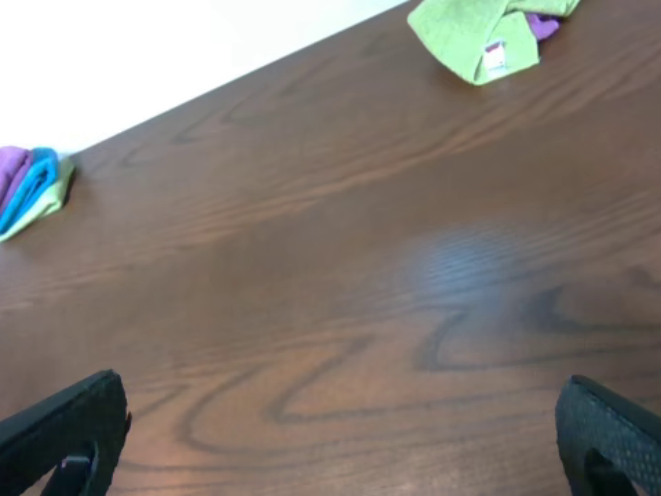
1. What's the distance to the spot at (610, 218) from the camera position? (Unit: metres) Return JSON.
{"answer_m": 0.358}
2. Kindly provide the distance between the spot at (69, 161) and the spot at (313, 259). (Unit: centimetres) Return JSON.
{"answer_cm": 57.8}
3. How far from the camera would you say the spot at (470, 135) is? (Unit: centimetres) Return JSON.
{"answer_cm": 46.9}
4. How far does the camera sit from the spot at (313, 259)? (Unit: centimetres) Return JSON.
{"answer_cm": 46.3}
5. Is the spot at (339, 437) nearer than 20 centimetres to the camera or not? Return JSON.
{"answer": false}
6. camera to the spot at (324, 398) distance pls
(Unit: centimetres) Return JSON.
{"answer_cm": 37.5}
